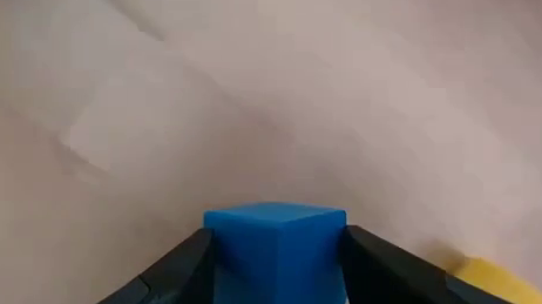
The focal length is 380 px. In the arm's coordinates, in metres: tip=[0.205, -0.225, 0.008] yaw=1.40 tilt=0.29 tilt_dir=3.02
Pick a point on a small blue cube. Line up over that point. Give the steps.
Small blue cube: at (279, 276)
Going straight down, the gripper lands at: (275, 251)
Offset right in the image: about 0.001 m
Offset up in the image: about -0.003 m
Image right, in the arm's axes = (cos(yaw), sin(yaw)) = (cos(1.40), sin(1.40)) = (0.170, 0.985)
Image up, in the arm's axes = (-sin(yaw), cos(yaw)) = (-0.985, 0.170)
Move = offset right * image right + offset up * image up = 0.001 * (0.170, 0.985) + (-0.003) * (-0.985, 0.170) = (0.003, 0.000) m
New position = tip + move = (0.205, -0.225) + (0.003, 0.000) = (0.208, -0.225) m
Length of the move = sqrt(0.003^2 + 0.000^2) = 0.003 m
Lined up before the move (within 0.02 m)? 0.003 < 0.02, so yes
